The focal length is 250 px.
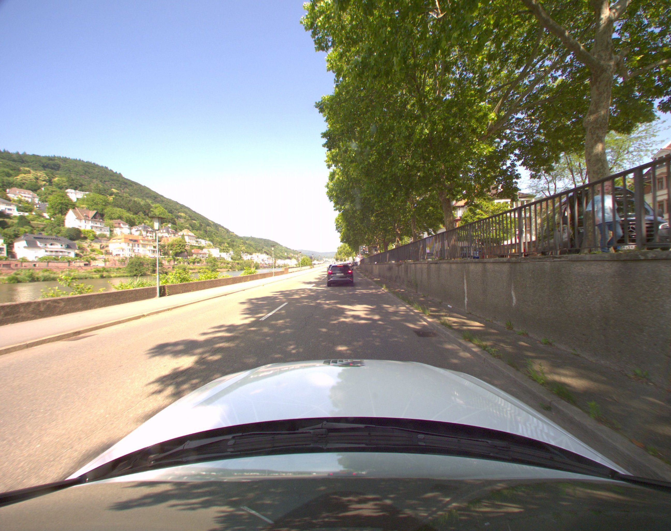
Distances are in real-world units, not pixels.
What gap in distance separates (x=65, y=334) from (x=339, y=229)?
169 ft

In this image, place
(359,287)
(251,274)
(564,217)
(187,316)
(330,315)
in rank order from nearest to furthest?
(564,217) → (330,315) → (187,316) → (359,287) → (251,274)

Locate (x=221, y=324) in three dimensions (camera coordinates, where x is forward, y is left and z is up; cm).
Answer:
(667, 315, -157)

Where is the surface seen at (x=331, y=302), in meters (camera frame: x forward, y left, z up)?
(10.01, 0.34, -1.50)

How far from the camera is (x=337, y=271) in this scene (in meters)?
16.4

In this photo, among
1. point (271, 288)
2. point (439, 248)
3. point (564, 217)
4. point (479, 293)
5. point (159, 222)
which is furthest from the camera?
point (271, 288)

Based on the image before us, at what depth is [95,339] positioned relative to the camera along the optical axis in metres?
5.84

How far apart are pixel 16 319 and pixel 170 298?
5.54 meters

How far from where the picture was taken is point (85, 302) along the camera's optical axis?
31.3 ft

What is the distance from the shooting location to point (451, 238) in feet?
27.0

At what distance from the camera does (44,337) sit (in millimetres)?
5823

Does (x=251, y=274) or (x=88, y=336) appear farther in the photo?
(x=251, y=274)

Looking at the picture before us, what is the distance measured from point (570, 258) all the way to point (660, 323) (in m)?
1.24

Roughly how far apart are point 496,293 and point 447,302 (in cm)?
271

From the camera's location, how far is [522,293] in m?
4.71

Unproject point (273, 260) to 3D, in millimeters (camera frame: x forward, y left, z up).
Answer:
(34332, 9097, 501)

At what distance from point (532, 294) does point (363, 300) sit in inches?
258

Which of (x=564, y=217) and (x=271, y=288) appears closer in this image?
(x=564, y=217)

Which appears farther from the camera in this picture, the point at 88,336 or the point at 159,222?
the point at 159,222

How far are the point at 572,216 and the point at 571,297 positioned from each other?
1.23 m

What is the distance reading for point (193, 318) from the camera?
313 inches

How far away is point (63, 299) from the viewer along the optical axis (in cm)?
878

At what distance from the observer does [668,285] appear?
2.59 meters
